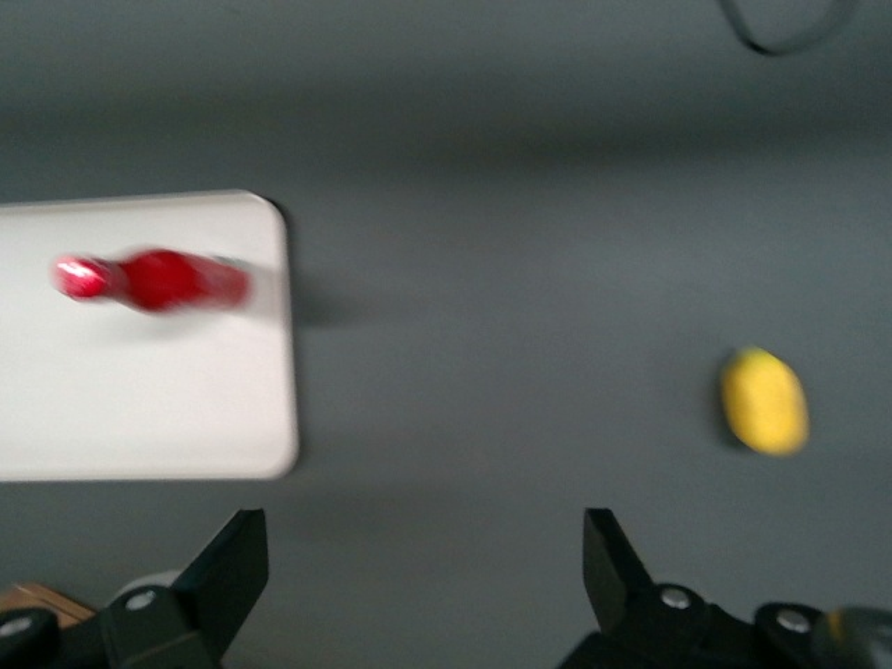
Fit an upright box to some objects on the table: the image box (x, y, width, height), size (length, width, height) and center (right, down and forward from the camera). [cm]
yellow lemon: [721, 348, 89, 108]; [8.9, 6.7, 4.7]; [26.9, 5.9, 45.6] cm

